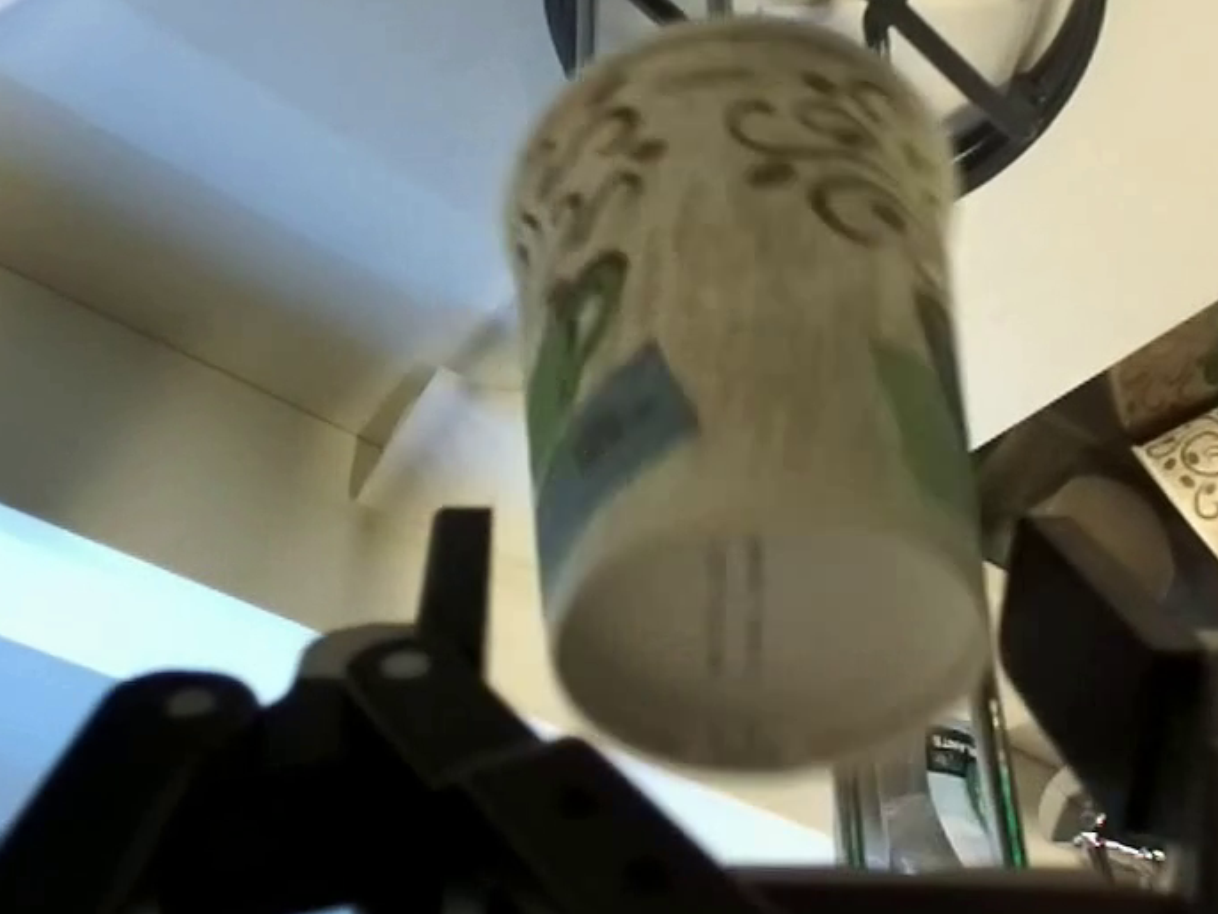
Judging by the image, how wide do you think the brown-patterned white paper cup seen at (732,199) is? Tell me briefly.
About 6.3 centimeters across.
